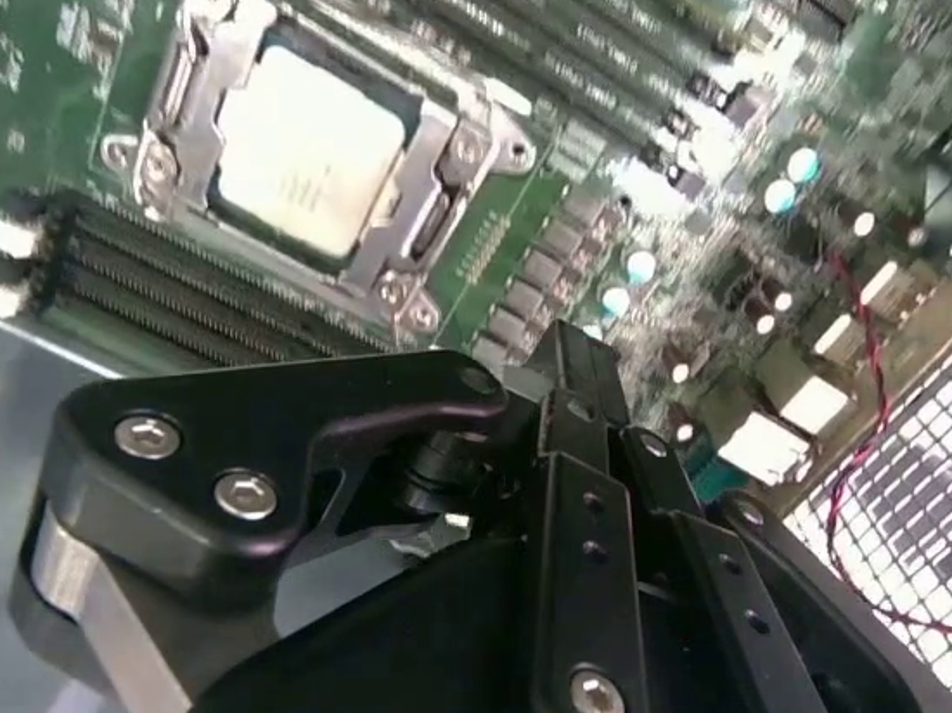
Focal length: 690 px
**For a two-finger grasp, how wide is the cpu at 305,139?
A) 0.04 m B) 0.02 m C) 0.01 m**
A

